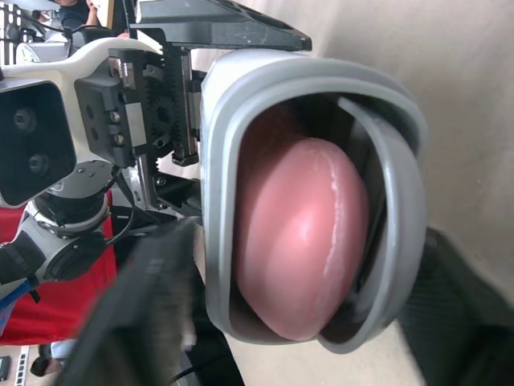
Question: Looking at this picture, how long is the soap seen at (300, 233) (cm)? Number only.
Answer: 4.4

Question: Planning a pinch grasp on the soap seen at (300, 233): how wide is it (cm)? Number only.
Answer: 2.6

